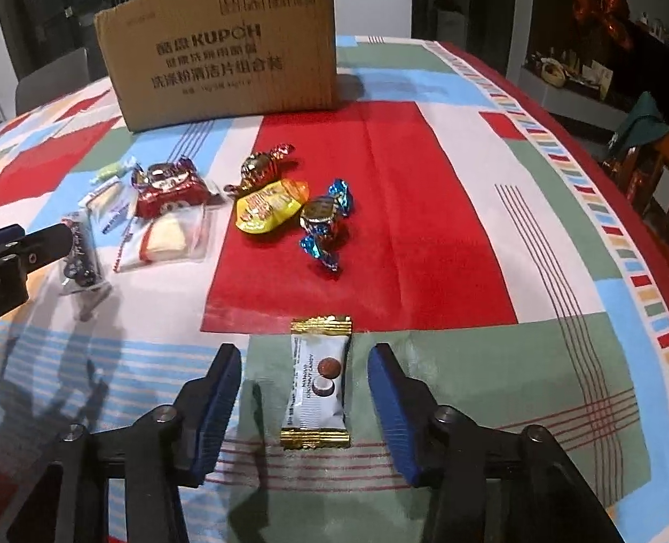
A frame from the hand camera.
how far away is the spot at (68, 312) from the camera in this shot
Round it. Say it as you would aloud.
Fifteen centimetres.
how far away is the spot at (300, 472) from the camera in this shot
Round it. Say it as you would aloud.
Eleven centimetres.
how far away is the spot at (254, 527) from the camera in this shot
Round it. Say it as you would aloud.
Nine centimetres.
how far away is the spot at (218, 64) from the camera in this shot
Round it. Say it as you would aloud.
Twenty-five centimetres.
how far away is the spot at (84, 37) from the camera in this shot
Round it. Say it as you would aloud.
One hundred two centimetres.
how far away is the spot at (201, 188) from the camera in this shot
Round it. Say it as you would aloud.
Twenty centimetres.
